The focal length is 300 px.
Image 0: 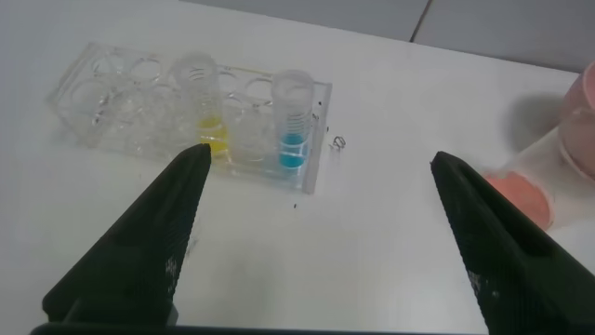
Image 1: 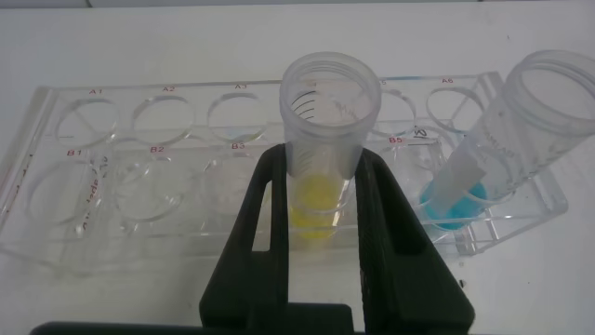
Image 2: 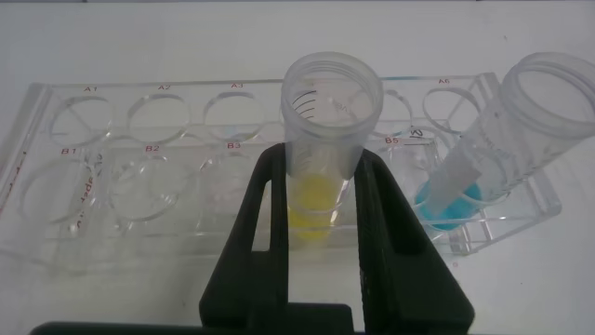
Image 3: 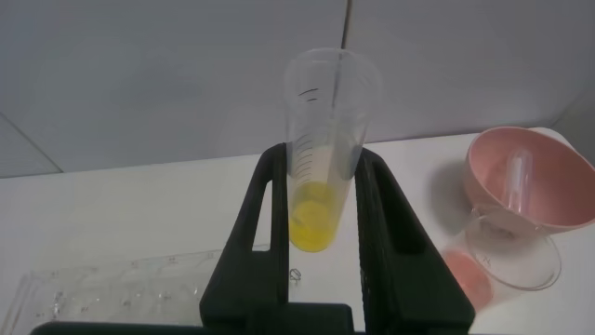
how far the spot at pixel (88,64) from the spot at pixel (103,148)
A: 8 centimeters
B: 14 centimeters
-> B: 14 centimeters
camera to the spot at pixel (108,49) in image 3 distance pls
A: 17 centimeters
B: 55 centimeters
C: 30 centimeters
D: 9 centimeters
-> C: 30 centimeters
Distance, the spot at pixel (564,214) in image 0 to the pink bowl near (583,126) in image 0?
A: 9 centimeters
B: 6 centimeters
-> A: 9 centimeters
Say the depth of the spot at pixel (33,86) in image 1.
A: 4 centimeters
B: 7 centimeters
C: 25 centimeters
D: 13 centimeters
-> C: 25 centimeters
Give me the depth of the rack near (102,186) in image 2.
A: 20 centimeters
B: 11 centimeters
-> A: 20 centimeters
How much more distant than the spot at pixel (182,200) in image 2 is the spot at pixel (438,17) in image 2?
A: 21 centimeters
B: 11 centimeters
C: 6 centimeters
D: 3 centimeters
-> B: 11 centimeters
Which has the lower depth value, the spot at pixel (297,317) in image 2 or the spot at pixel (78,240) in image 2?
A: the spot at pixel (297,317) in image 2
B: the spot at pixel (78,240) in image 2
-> A: the spot at pixel (297,317) in image 2
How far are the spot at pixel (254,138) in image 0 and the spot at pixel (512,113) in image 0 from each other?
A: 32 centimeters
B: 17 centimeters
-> A: 32 centimeters
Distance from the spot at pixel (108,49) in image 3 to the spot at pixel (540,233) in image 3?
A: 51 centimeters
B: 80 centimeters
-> A: 51 centimeters
